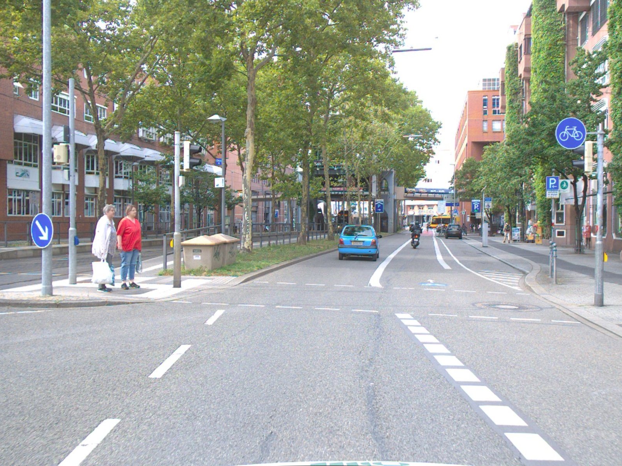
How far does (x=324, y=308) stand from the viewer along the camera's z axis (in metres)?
11.2

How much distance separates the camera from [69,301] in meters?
10.9

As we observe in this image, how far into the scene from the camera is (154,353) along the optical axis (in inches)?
285

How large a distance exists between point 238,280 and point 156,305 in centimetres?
437

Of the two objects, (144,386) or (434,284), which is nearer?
(144,386)

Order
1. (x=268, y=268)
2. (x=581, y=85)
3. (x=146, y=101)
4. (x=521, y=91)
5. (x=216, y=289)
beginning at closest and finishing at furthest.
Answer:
(x=216, y=289)
(x=268, y=268)
(x=581, y=85)
(x=146, y=101)
(x=521, y=91)

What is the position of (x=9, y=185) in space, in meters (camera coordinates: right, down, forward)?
(-23.39, -3.56, 49.32)

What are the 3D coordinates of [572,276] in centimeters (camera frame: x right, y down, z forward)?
(751, 119, 1789)

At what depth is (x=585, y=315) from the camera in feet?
35.8

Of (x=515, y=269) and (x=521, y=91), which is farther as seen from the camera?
(x=521, y=91)

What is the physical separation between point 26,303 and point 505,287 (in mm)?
10755

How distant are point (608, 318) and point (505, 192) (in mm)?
49135

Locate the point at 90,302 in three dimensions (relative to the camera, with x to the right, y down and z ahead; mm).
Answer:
(-3760, 1135, 10806)

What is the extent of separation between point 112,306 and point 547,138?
81.0 ft

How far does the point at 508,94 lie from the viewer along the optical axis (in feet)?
210

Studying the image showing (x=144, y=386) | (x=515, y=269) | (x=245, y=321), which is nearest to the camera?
(x=144, y=386)

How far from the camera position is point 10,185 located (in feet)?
162

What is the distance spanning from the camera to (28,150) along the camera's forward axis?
5171cm

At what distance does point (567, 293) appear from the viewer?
45.4ft

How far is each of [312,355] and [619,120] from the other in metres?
23.5

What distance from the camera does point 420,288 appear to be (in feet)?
48.4

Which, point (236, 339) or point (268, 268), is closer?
point (236, 339)

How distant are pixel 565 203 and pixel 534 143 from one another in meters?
14.4
